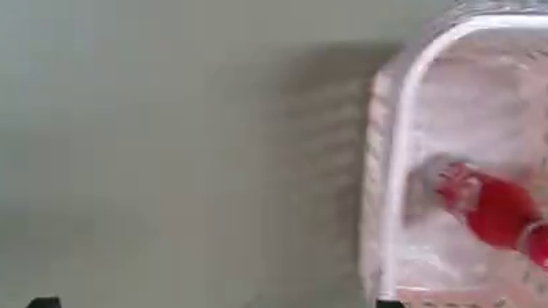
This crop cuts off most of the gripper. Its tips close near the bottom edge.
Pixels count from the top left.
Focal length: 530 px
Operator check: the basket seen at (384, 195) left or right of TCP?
right
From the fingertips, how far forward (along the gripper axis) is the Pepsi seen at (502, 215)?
21.4 centimetres
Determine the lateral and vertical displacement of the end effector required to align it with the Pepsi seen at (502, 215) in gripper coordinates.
18.1 centimetres to the right and 3.3 centimetres down
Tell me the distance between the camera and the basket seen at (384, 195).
34.2 centimetres
